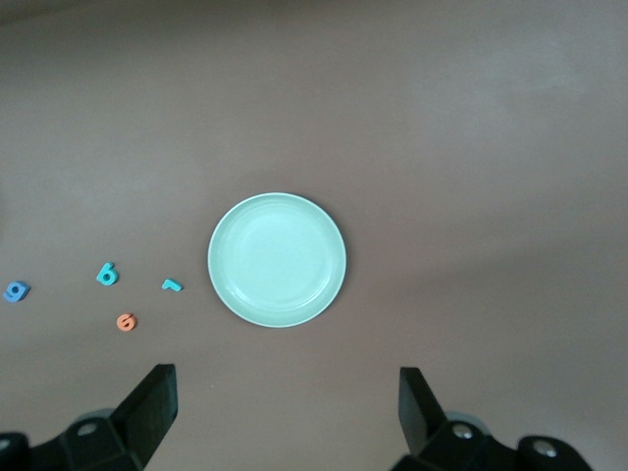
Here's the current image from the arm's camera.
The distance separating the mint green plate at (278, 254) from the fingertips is 41.1 centimeters.
